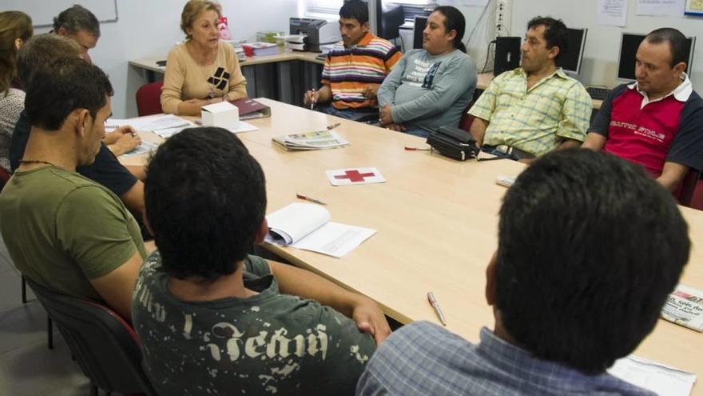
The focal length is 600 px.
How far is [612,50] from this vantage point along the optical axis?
3969mm

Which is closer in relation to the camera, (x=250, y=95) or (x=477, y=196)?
(x=477, y=196)

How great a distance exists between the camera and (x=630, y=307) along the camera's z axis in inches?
26.2

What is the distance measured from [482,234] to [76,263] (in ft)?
3.78

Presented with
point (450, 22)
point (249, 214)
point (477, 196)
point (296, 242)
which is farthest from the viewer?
point (450, 22)

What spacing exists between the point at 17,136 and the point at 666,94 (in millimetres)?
2602

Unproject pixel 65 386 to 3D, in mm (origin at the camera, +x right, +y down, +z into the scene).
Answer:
(-1087, 716, 2262)

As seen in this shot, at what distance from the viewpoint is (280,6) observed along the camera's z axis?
6.06 metres

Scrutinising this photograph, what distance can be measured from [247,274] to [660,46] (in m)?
2.16

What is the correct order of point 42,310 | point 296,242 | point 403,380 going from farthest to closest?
point 42,310 → point 296,242 → point 403,380

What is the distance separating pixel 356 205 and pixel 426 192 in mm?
286

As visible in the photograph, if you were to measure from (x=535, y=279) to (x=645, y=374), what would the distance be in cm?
70

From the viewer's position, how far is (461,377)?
0.75 metres

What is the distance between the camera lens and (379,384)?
0.84 m

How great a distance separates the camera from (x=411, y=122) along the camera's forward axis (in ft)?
11.9

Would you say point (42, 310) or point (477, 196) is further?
point (42, 310)

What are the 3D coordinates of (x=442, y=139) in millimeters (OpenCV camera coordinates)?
(389, -250, 2557)

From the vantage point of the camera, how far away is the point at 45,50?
7.31ft

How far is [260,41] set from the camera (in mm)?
5875

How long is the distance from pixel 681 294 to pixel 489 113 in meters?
1.98

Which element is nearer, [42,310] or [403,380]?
[403,380]

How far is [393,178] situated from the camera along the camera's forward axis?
2.34m

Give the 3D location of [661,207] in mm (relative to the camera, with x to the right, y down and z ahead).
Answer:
(348, 11, 670)
